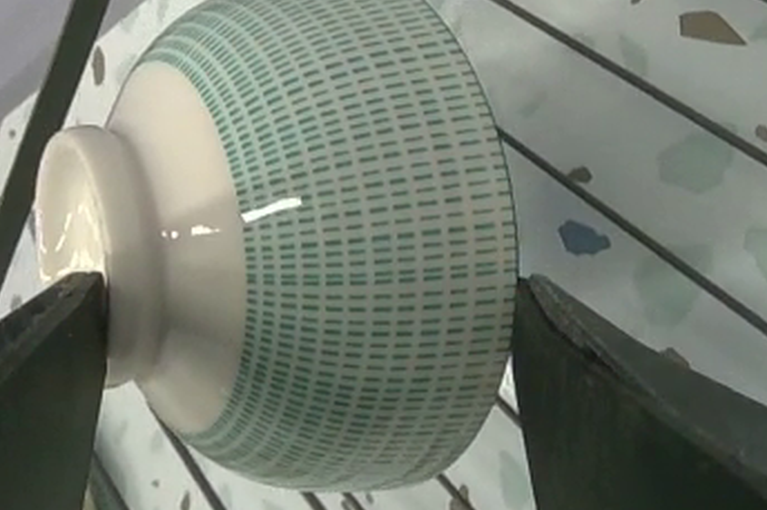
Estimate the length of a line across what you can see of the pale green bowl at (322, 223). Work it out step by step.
Physical size ≈ 8.9 cm
Edges: (169, 26), (439, 472)
Size in the image = √((439 − 169)² + (472 − 26)²) = 521 px
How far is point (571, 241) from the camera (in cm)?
24.9
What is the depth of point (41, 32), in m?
0.490
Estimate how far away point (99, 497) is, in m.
0.415
